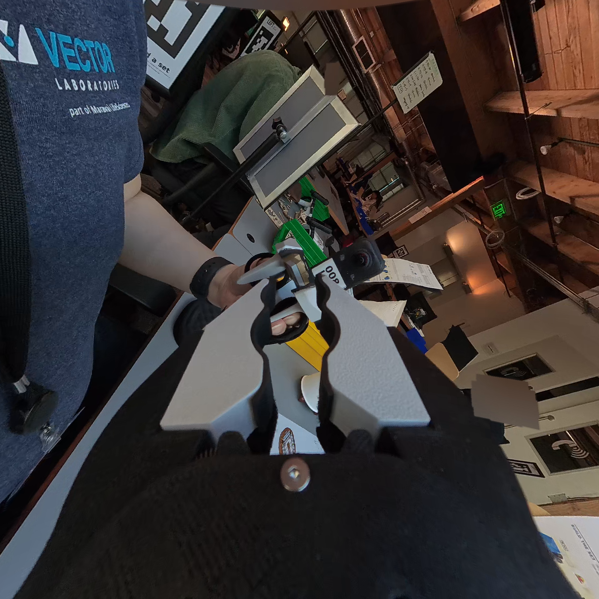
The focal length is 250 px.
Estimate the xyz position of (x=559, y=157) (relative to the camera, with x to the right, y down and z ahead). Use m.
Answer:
(3.774, -2.069, 3.651)

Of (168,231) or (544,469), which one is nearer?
(168,231)

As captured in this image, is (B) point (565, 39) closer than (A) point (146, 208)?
No

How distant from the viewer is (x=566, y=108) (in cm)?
277.0

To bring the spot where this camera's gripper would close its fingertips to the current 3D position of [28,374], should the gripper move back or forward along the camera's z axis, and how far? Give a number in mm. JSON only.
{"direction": "forward", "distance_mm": 27}

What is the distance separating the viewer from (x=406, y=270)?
1306mm

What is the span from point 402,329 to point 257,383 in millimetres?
2702

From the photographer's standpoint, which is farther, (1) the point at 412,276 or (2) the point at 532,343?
(2) the point at 532,343

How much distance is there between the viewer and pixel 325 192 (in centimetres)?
210.6

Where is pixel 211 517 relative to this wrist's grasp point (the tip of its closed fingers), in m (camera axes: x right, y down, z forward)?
(-0.014, 0.052, -0.109)

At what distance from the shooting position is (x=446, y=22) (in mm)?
3545

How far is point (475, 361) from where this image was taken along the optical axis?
15.599 ft

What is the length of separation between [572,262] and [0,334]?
22.810 ft

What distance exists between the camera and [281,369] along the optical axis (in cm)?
60.0

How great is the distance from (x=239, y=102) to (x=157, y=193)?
74.9 cm

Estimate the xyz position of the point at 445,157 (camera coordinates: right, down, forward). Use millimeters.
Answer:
(2667, -2604, 4595)

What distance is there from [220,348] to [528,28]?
4.36 meters

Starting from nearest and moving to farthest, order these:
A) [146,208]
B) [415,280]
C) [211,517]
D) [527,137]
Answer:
[211,517] < [146,208] < [415,280] < [527,137]

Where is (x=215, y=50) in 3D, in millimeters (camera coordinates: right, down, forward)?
(-807, -2390, 2411)

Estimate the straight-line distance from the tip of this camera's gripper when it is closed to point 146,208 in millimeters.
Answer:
270

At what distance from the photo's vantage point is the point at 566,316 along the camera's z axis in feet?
13.98

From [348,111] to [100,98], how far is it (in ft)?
1.91

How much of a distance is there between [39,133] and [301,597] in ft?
0.70

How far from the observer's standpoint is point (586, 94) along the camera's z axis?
2720 millimetres

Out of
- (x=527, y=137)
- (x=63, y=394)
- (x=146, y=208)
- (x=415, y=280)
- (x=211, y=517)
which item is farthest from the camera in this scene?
(x=527, y=137)

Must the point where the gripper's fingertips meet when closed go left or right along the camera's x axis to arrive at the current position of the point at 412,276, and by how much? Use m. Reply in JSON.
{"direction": "right", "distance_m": 0.569}

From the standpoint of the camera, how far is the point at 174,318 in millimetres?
433
